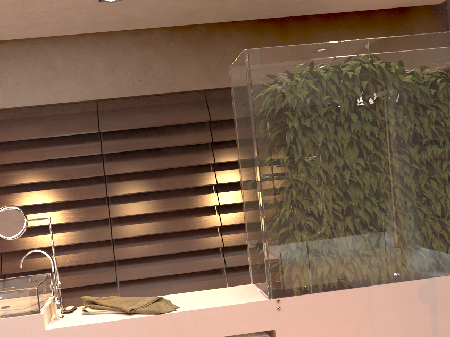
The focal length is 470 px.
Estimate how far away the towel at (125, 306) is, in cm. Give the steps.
Edge pixels: (84, 305), (175, 305)
Real size ≈ 46.8 cm
Apparent size = 175 - 84 = 91 px
Distance = focal length × real size / apparent size = 470 × 46.8 / 91 = 241.7 cm
